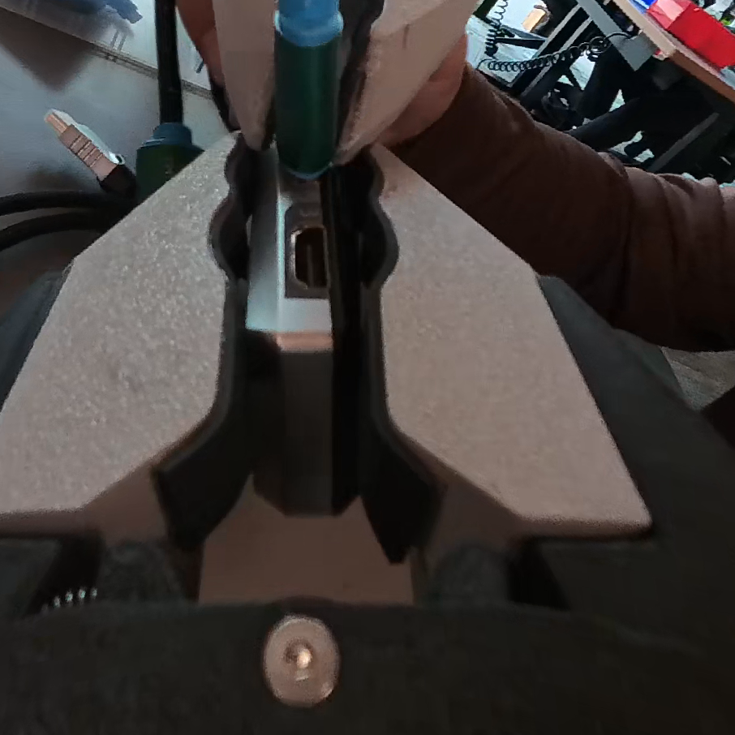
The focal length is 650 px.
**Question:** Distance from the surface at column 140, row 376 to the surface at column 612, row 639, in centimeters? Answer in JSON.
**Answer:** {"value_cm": 5.3}

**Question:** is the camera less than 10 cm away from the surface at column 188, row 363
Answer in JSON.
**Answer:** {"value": true}

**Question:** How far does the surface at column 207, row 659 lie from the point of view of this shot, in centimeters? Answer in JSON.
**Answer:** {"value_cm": 5.6}

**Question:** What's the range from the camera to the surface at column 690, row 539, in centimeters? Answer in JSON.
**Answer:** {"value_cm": 7.1}

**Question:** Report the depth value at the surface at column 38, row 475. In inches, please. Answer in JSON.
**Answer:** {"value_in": 2.7}

